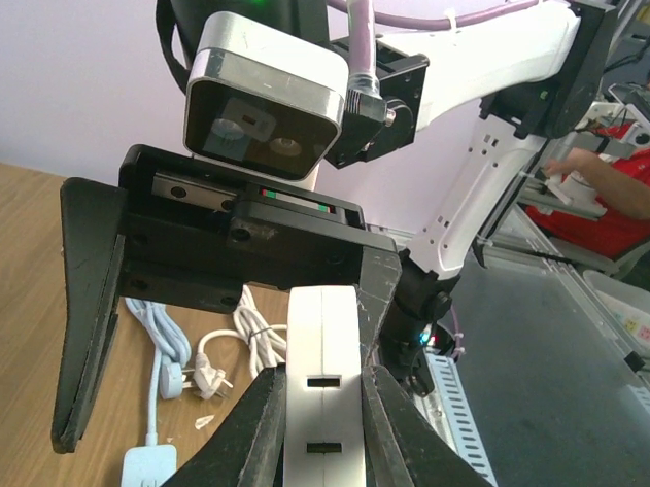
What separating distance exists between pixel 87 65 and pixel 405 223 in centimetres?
64.8

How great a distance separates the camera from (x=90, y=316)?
0.12m

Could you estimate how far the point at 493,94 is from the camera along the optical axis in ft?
1.35

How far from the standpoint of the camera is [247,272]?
18.1cm

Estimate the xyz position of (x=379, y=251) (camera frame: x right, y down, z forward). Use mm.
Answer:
(22, 3, 163)

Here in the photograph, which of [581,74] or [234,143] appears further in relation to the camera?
[581,74]

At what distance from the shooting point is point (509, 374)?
61.6 centimetres

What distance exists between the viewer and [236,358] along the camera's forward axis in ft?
1.63

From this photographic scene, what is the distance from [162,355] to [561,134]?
0.47 metres

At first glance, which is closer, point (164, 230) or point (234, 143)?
point (234, 143)

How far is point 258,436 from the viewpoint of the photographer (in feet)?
0.21

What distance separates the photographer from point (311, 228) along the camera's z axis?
0.16 m

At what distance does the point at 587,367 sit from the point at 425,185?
43.2cm

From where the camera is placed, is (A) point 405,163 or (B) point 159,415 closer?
(B) point 159,415

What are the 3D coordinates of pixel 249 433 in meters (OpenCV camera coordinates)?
(-0.012, 0.029, 0.062)

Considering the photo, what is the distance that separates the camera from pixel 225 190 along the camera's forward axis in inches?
6.29

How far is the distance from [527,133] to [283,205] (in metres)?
0.34

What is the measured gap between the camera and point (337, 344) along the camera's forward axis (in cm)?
8.9

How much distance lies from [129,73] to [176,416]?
0.54 metres

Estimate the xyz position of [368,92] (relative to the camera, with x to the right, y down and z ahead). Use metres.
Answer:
(0.014, -0.047, 0.127)

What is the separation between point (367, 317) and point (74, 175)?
78.3 cm

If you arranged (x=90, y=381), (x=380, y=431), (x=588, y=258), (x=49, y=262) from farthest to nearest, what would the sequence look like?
(x=588, y=258) → (x=49, y=262) → (x=90, y=381) → (x=380, y=431)

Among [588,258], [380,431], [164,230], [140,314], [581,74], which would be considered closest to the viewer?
[380,431]
